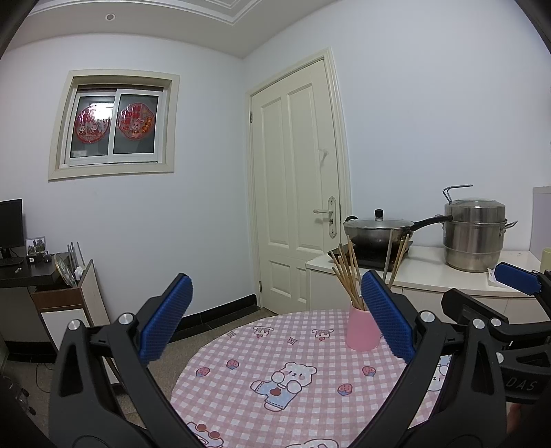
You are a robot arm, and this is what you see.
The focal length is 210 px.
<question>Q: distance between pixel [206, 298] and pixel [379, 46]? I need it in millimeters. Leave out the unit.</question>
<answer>2241</answer>
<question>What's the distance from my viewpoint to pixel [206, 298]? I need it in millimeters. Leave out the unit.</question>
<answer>1626</answer>
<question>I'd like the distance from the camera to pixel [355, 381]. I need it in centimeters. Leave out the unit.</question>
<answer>27.8</answer>
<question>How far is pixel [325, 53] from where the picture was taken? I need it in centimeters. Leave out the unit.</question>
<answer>115.3</answer>
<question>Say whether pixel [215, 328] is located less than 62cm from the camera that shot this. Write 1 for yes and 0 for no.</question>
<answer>0</answer>
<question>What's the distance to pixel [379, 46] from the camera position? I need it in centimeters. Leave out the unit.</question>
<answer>87.7</answer>
